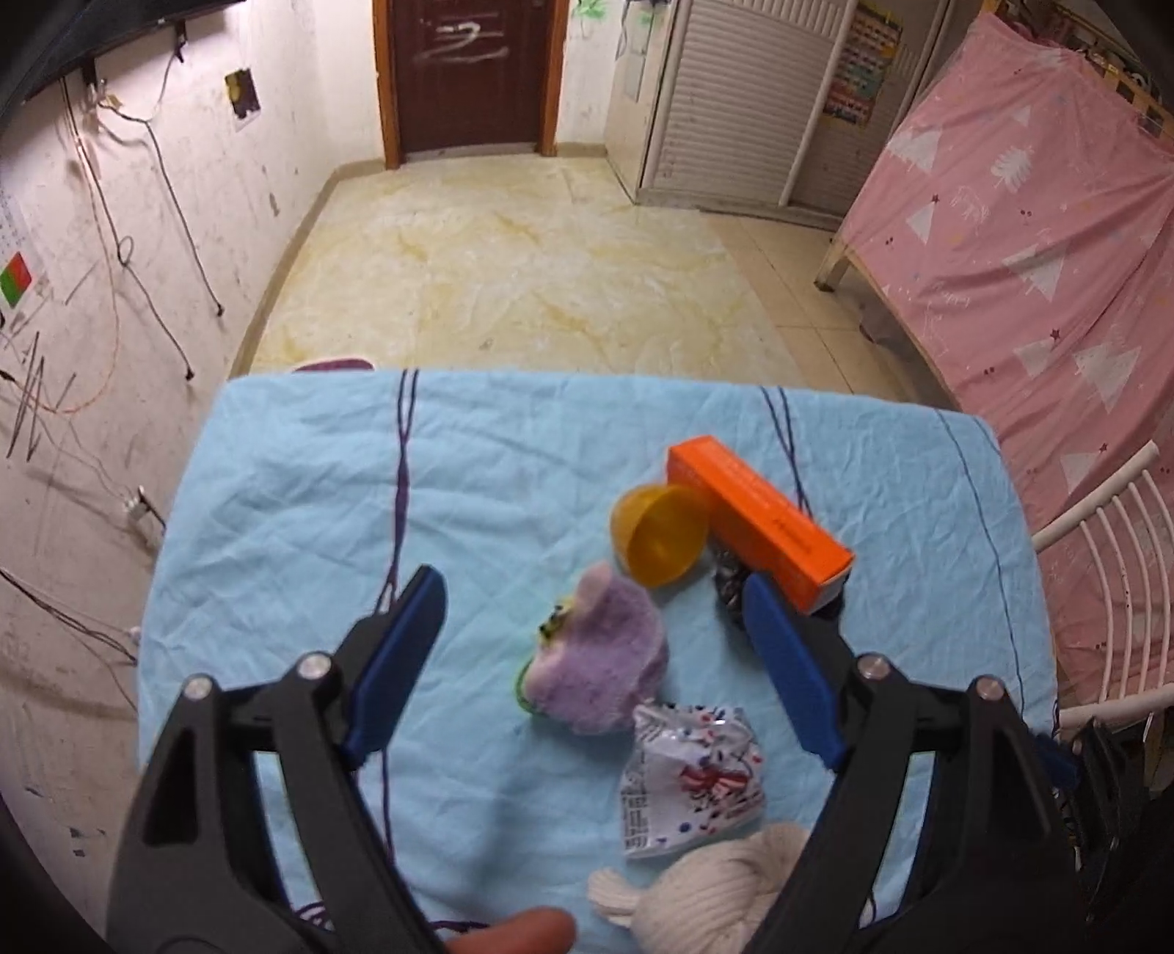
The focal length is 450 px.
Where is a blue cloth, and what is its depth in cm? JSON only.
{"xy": [275, 555], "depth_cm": 17.0}
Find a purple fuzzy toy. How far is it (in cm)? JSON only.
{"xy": [601, 657], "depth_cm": 14.1}
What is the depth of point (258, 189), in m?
1.035
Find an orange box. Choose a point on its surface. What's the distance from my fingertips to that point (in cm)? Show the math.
Where the fingertips would meet: at (593, 581), depth ≈ 13.1 cm
Orange box: at (756, 521), depth ≈ 16.3 cm
Forward = object depth - fingertip depth = 16.3 - 13.1 = 3.2 cm
Right of the fingertips ≈ 6.2 cm
Down from the fingertips ≈ -1.3 cm
Total distance = √(forward² + right² + down²) = √(3.2² + 6.2² + (-1.3)²) = 7.1 cm
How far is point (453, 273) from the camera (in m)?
1.424
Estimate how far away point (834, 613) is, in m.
0.169
